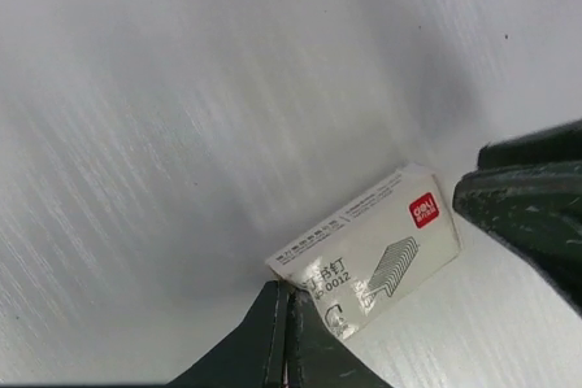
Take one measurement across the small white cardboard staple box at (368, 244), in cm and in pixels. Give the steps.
True size: about 3.0 cm
Edge pixels: (343, 209), (405, 294)
Size in pixels = sqrt((405 - 343)^2 + (294 - 209)^2) = 105 px
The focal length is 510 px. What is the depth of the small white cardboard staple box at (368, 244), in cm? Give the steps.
Distance from the camera = focal length * true size / size in pixels = 510 * 3.0 / 105 = 14.6 cm
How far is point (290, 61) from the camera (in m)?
0.142
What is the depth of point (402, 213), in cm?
14.2
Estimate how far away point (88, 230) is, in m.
0.132
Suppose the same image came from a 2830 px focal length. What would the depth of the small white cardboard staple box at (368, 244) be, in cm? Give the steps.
Distance from the camera = focal length * true size / size in pixels = 2830 * 3.0 / 105 = 80.9 cm
